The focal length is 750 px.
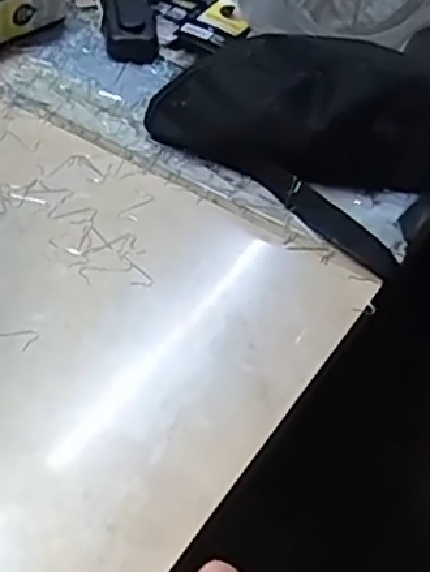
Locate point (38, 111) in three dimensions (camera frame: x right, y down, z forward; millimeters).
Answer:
(-152, -151, 636)

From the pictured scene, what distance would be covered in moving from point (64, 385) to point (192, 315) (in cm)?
9.6

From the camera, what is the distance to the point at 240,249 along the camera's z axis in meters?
0.54

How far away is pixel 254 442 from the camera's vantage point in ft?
1.40

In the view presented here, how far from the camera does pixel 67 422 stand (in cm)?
43.3

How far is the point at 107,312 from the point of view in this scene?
489 millimetres

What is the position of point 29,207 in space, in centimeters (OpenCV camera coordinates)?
(-13.8, -5.9, 55.2)

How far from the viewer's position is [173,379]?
0.46 meters

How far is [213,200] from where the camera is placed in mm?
574

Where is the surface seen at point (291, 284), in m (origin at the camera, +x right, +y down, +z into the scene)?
(0.052, -0.001, 0.518)

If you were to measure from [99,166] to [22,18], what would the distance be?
0.692 ft

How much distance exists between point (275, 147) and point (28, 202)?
0.621ft

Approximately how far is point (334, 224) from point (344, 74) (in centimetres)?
10.9

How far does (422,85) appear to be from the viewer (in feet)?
1.74

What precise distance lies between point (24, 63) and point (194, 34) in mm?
161

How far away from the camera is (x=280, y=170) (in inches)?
22.50

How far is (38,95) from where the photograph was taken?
651mm
